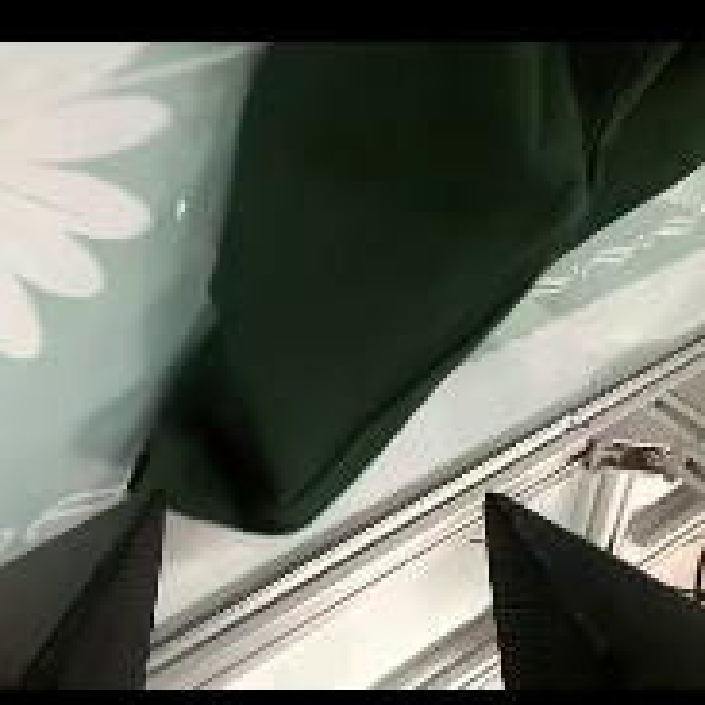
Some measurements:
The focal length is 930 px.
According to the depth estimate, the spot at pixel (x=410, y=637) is 422 mm from the camera.
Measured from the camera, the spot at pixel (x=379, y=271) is 261 mm away.
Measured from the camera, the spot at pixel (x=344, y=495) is 331 mm away.
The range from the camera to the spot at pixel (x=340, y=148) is 233 mm.
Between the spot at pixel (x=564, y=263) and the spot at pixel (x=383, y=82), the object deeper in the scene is the spot at pixel (x=564, y=263).
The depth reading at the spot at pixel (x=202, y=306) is 246 mm.
